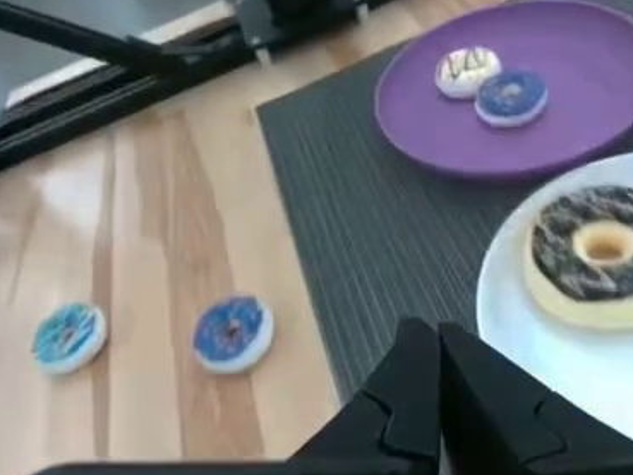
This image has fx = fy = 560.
- less depth (the small cream donut at (467, 66) vs the brown-iced donut at (608, 247)): brown-iced donut
- less depth (the surface at (98, 158) vs the surface at (385, 222)): surface at (385, 222)
- less depth (the surface at (410, 371) vs the surface at (275, 314)): surface at (410, 371)
- camera depth of the surface at (367, 239) (inches): 14.3
- line length the brown-iced donut at (608, 247) to the small cream donut at (467, 66) (inches): 8.0
- line length the surface at (223, 276) to the surface at (98, 158) (inches): 9.3
